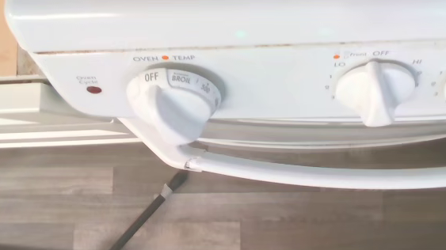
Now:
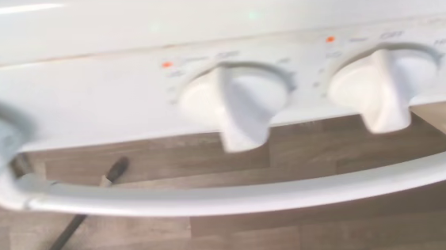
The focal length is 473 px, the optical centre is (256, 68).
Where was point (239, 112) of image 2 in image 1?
[384, 94]
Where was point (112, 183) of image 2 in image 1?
[173, 191]
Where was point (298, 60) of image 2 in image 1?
[427, 62]
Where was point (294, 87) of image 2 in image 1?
[417, 84]
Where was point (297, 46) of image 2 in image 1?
[430, 51]
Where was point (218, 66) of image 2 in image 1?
[371, 60]
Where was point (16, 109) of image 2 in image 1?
[223, 81]
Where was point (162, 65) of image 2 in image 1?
[333, 56]
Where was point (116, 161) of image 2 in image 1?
[177, 172]
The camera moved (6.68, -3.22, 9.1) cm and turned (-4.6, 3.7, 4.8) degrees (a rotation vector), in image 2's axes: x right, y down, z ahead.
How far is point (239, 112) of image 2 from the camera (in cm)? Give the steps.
Match in image 1: (384, 94)
Lens distortion: small
Corrected for the turn = (384, 94) rotated by (4.6, -3.7, -4.8) degrees = (352, 47)
Parallax in x = 352 − 239 = 113 px
Pixels from centre = 352 − 256 = 96 px
Depth = (focal length × move right − pixels from centre × move ahead) ÷ parallax = (473 × 6.68 − 96 × 9.1) ÷ 113 = (3159.64 − 873.6) ÷ 113 = 2286.04 ÷ 113 = 20.2 cm
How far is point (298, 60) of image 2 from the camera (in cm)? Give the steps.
Match in image 1: (427, 62)
Lens distortion: small
Corrected for the turn = (427, 62) rotated by (4.6, -3.7, -4.8) degrees = (391, 12)
Parallax in x = 391 − 298 = 93 px
Pixels from centre = 391 − 256 = 135 px
Depth = (focal length × move right − pixels from centre × move ahead) ÷ parallax = (473 × 6.68 − 135 × 9.1) ÷ 93 = (3159.64 − 1228.5) ÷ 93 = 1931.14 ÷ 93 = 20.8 cm
